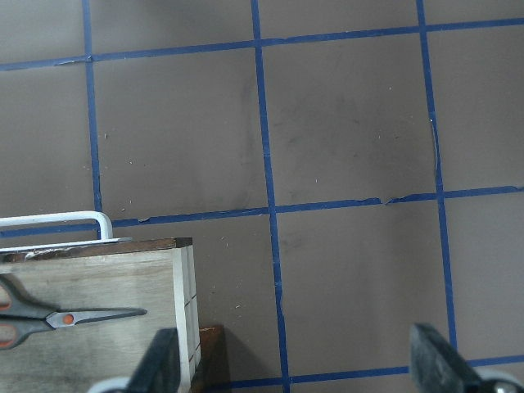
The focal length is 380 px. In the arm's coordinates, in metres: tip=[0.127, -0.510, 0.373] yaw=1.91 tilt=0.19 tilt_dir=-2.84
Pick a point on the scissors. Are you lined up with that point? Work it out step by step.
Scissors: at (24, 318)
Spot straight below the gripper: (273, 262)
Offset right in the image ≈ -0.267 m
Offset up in the image ≈ -0.044 m
Image right, in the arm's axes = (cos(yaw), sin(yaw)) = (cos(1.91), sin(1.91)) = (-0.333, 0.943)
Image up, in the arm's axes = (-sin(yaw), cos(yaw)) = (-0.943, -0.333)
Move = offset right * image right + offset up * image up = -0.267 * (-0.333, 0.943) + (-0.044) * (-0.943, -0.333) = (0.130, -0.237) m
Target = tip + move = (0.127, -0.510) + (0.130, -0.237) = (0.257, -0.747) m
Distance to move = sqrt(0.130^2 + (-0.237)^2) = 0.270 m
Lined up (within 0.02 m)? 0.270 >= 0.02, so no
